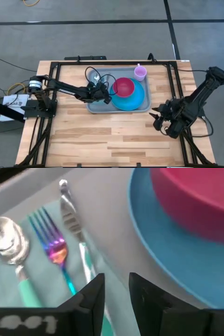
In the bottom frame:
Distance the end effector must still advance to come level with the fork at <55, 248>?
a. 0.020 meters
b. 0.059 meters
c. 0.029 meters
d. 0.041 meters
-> b. 0.059 meters
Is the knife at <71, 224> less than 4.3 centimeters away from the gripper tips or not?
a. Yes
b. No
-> b. No
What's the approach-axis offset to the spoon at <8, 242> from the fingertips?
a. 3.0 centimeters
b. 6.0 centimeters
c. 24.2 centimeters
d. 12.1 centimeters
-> b. 6.0 centimeters
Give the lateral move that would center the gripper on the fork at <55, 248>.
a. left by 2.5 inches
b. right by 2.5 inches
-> a. left by 2.5 inches
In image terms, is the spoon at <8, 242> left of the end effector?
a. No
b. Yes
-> b. Yes
